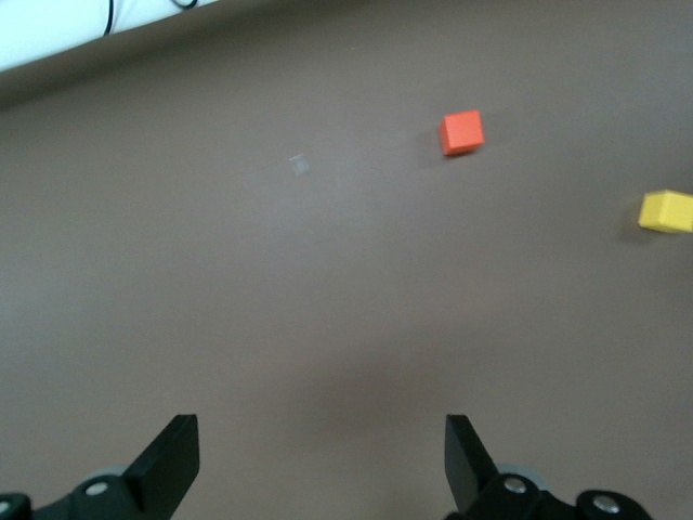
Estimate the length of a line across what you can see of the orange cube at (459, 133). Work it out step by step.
True span ≈ 6.3 cm
Endpoints: (439, 137), (482, 129)
Span in pixels = √((482 - 439)² + (137 - 129)²) = 44 px
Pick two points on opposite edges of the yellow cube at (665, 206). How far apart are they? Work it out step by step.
True span ≈ 6.4 cm
Endpoints: (665, 190), (665, 232)
Span in pixels = 232 - 190 = 42 px
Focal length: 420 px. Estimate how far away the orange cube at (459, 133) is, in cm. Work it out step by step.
Depth = focal length · true span / span in pixels = 420 · 6.3 / 44 = 60.1 cm
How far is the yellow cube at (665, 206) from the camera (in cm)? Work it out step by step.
Depth = focal length · true span / span in pixels = 420 · 6.4 / 42 = 64.0 cm
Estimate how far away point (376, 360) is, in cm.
67.0
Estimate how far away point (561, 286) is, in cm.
66.2
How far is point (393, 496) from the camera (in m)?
0.68
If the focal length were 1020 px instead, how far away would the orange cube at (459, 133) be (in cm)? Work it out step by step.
Depth = focal length · true span / span in pixels = 1020 · 6.3 / 44 = 146.0 cm
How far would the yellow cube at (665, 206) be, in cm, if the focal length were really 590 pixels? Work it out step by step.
Depth = focal length · true span / span in pixels = 590 · 6.4 / 42 = 89.9 cm
